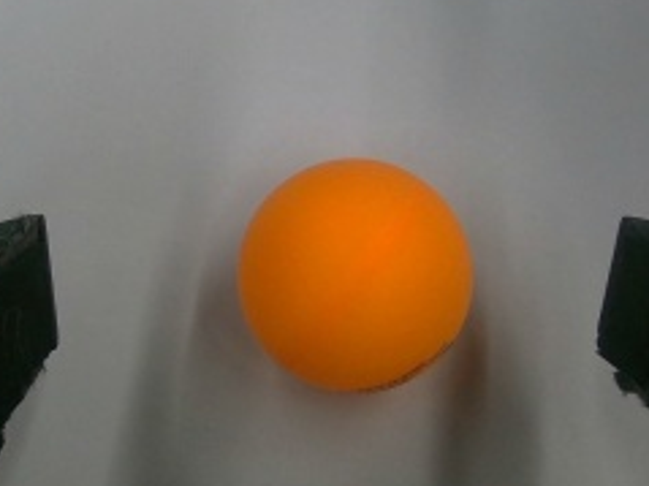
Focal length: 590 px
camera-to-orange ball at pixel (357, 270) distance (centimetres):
8.4
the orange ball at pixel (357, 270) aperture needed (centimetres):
3.6
